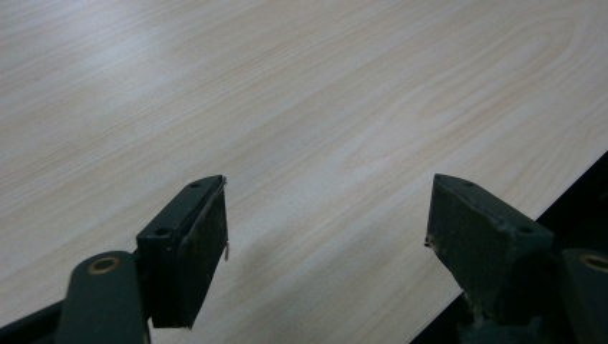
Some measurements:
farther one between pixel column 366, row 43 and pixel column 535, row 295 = Pixel column 366, row 43.
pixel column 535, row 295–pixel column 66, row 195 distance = 171 millimeters.
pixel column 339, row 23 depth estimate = 188 millimeters.
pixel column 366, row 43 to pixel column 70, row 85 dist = 165 millimeters.
